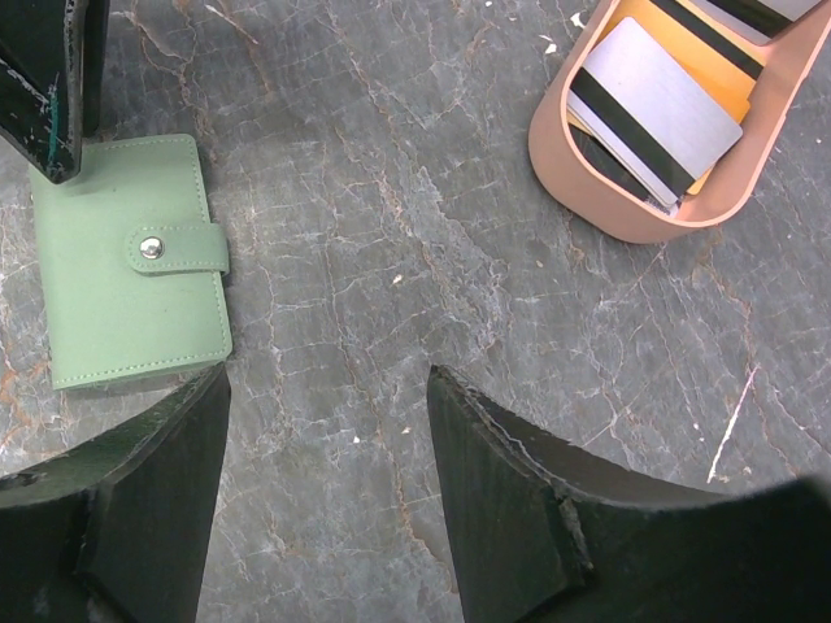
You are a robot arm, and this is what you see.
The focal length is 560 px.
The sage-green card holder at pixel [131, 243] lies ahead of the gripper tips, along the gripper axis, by 9.4 cm.
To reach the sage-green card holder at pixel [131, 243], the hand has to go left.
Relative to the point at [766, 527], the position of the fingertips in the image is higher.
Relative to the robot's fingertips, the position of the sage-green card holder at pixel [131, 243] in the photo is higher.
